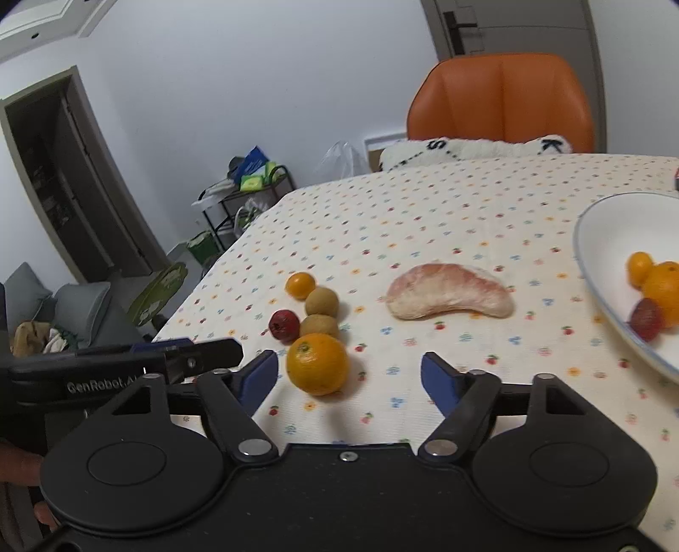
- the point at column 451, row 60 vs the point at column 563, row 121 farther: The point at column 451, row 60
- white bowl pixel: column 602, row 254
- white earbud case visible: No
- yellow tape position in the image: Not visible
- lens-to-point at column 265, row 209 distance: 175.3 cm
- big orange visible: Yes
